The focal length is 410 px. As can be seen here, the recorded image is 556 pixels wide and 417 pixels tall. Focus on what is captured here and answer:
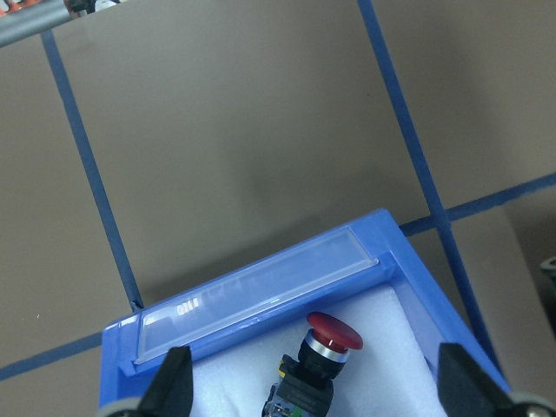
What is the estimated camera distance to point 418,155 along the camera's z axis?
1.004ft

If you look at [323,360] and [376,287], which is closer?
[323,360]

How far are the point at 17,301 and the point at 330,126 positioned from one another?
0.282 meters

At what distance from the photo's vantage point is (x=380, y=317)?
0.943 feet

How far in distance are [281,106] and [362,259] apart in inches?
5.29

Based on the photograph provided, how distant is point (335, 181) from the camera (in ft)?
1.008

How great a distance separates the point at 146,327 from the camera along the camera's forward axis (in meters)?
0.266

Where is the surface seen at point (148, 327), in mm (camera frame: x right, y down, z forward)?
(-89, 77, 265)

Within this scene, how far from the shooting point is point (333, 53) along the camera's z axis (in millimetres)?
304

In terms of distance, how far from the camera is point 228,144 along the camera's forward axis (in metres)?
0.309

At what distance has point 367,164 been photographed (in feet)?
1.004

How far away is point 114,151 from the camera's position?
0.312 m

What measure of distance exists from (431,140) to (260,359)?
0.675ft

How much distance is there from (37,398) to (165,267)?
0.150m

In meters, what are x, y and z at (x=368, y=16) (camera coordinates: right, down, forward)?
(0.064, -0.146, 0.307)

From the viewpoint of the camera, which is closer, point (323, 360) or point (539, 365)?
point (323, 360)

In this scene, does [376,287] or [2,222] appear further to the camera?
[2,222]

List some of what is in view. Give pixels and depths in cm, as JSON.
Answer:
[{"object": "red mushroom-capped push-button", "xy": [323, 351], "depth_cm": 24.7}]
